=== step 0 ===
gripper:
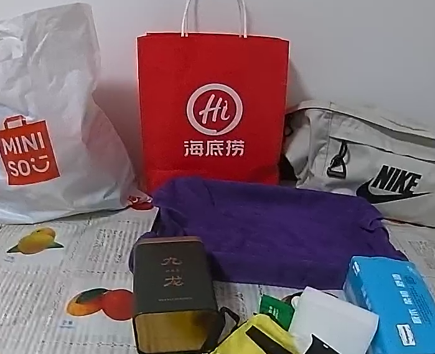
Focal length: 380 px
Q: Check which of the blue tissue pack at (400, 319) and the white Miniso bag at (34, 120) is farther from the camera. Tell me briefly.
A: The white Miniso bag lies farther out.
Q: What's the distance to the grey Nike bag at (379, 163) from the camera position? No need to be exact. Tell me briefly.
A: The depth is 24 inches.
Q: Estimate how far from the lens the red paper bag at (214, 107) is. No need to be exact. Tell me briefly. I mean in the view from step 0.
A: The camera is 23 inches from the red paper bag at (214, 107).
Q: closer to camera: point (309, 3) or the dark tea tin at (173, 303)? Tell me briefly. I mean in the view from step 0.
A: The dark tea tin at (173, 303) sits closer.
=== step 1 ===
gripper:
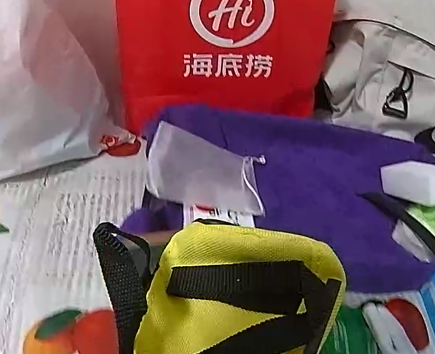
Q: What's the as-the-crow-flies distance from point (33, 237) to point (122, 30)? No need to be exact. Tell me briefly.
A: The distance is about 9 inches.
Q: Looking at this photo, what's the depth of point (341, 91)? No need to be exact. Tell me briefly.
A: It's about 18 inches away.
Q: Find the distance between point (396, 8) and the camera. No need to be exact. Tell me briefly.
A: 20 inches or so.
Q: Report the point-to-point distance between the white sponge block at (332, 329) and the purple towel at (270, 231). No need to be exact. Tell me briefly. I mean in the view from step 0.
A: Estimated: 9 inches.
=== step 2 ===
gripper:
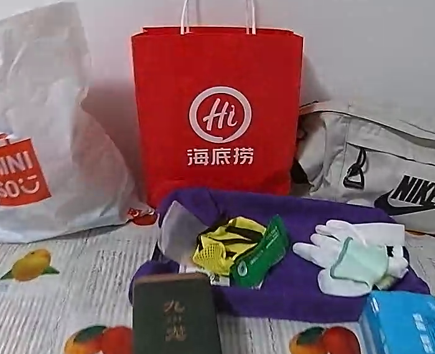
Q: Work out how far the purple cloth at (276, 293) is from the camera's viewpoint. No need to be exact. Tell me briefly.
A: The camera is 16 inches from the purple cloth at (276, 293).
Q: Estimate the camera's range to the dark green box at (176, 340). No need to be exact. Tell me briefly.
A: Somewhere near 12 inches.
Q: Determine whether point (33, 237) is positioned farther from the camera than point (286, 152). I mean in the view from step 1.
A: No
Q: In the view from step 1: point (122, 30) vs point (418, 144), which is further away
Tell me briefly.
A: Point (418, 144), by depth.
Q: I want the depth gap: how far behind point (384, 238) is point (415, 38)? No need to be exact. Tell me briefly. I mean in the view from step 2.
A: About 6 inches further away.
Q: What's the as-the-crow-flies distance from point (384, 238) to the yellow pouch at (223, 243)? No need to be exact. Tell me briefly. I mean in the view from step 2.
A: Roughly 8 inches in a straight line.
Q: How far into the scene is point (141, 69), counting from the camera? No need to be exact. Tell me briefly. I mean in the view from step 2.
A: Around 19 inches.
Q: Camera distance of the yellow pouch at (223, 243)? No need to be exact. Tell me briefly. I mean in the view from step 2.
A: The depth is 19 inches.
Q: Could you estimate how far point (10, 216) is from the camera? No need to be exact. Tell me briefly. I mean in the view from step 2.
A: Maybe 19 inches.
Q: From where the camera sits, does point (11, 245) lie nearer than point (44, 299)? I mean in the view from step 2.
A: No
